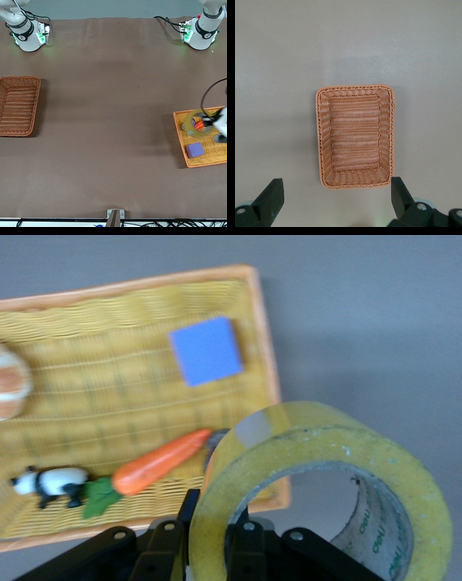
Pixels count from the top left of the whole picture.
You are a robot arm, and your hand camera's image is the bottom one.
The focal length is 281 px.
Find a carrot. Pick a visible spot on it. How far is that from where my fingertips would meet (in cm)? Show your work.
Where the fingertips would meet: pixel (215, 516), depth ≈ 16.4 cm
Carrot: pixel (162, 460), depth ≈ 36.0 cm
Forward = object depth - fingertip depth = 36.0 - 16.4 = 19.6 cm
Right of the fingertips ≈ -8.0 cm
Down from the fingertips ≈ 0.1 cm
Straight-line distance = sqrt(forward^2 + right^2 + down^2) = sqrt(19.6^2 + (-8.0)^2 + 0.1^2) = 21.2 cm
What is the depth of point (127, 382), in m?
0.361
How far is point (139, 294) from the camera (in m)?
0.289
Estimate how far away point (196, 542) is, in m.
0.119
